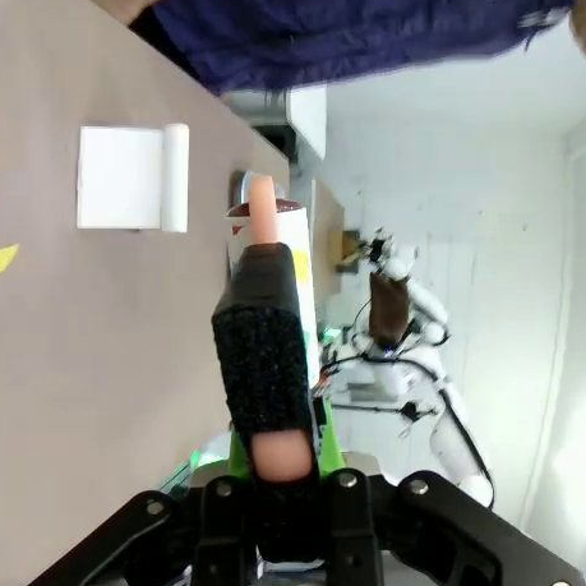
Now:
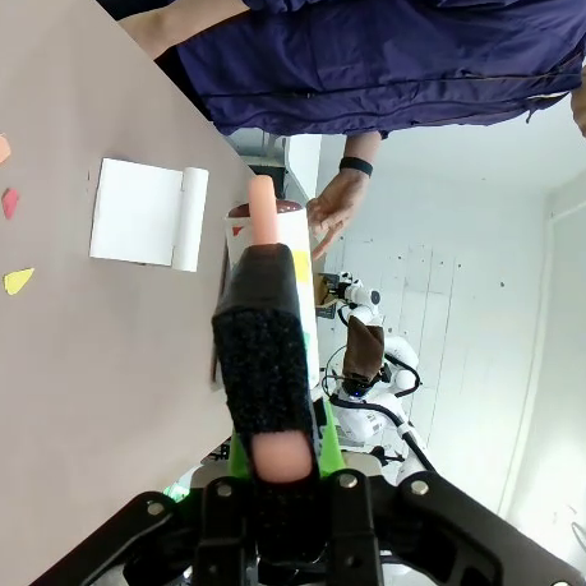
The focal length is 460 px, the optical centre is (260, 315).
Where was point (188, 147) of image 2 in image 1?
[175, 109]
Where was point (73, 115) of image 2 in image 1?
[43, 89]
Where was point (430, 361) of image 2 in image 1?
[459, 311]
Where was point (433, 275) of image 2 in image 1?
[455, 223]
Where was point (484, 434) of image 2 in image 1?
[517, 382]
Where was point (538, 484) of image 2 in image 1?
[573, 430]
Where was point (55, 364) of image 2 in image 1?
[51, 338]
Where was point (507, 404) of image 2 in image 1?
[538, 349]
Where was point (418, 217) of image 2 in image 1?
[435, 166]
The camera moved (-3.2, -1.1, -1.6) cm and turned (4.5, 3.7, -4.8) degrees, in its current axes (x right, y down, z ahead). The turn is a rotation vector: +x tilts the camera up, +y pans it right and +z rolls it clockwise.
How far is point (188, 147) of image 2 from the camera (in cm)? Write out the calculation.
In image 1: (175, 109)
Lens distortion: too large to triangulate
Depth by eye ≈ 63.1 cm
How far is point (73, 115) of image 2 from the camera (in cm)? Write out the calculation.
In image 1: (43, 89)
Lens distortion: too large to triangulate
Depth by eye ≈ 37.5 cm
